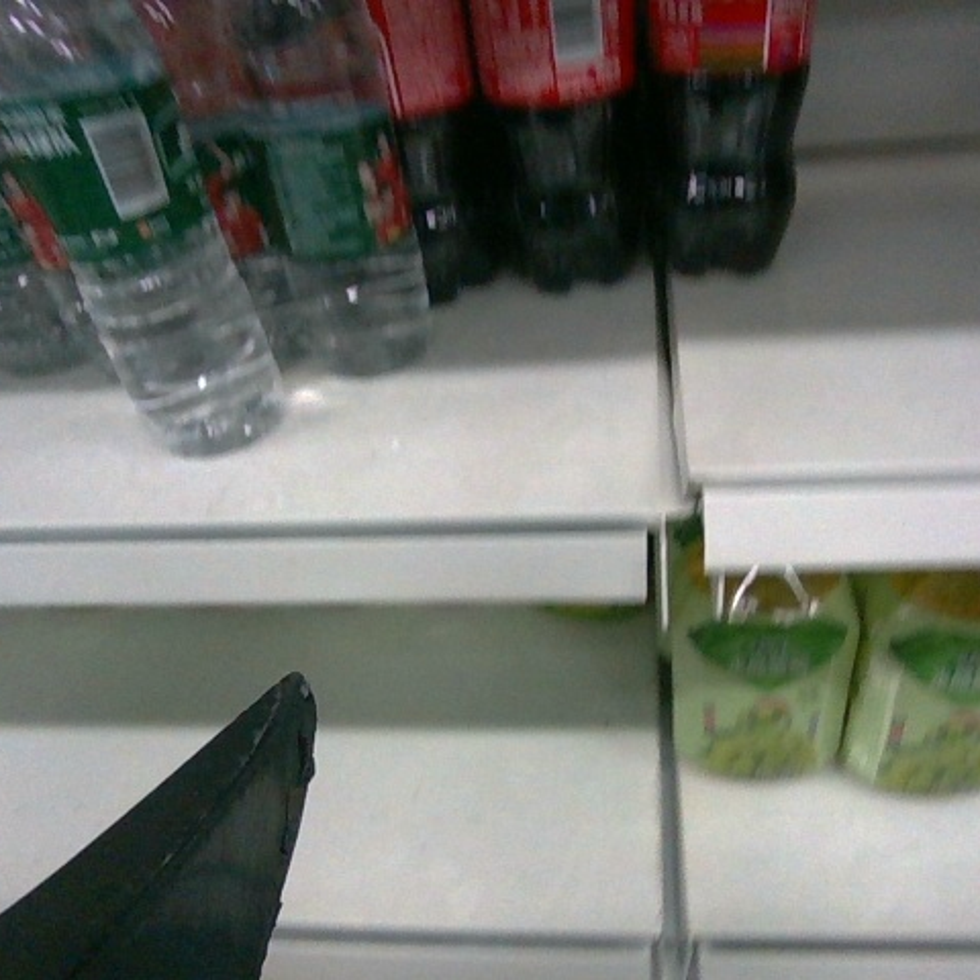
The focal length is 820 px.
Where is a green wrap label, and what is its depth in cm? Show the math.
Position in the image: (105, 162)
Edge pixels: (29, 191), (186, 131)
Span in pixels = √((186 − 29)² + (191 − 131)²) = 168 px
True span ≈ 5.8 cm
Distance from the camera = focal length × true span / span in pixels = 820 × 5.8 / 168 = 28.3 cm
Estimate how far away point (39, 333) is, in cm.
42.7
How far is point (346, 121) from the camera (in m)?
0.332
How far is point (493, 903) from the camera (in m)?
0.457
